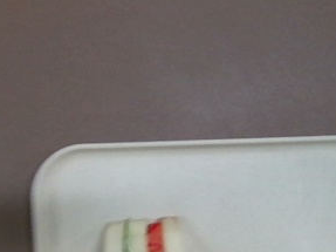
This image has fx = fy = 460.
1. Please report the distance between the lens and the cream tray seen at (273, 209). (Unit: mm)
317 millimeters
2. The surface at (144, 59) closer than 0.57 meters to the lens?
Yes
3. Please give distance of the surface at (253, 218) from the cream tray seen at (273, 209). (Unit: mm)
15 millimeters
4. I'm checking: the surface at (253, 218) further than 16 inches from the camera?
No
